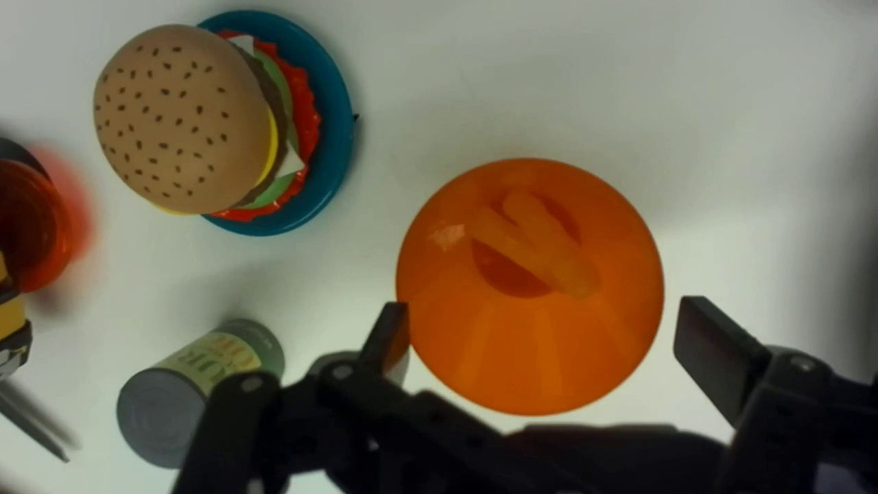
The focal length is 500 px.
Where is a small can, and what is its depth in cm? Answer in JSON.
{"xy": [162, 395], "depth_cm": 20.0}
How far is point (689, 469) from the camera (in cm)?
8.6
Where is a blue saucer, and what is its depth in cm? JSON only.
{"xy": [300, 50], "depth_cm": 21.5}
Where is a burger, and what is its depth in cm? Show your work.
Pixel: (208, 119)
Edge pixels: (194, 213), (216, 34)
Span in the image = √((216 − 194)² + (213 − 34)²) = 180 px
Physical span ≈ 6.5 cm
Depth = focal length × physical span ÷ span in the image = 500 × 6.5 ÷ 180 = 18.1 cm
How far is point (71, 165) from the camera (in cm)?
25.8
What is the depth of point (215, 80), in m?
0.172
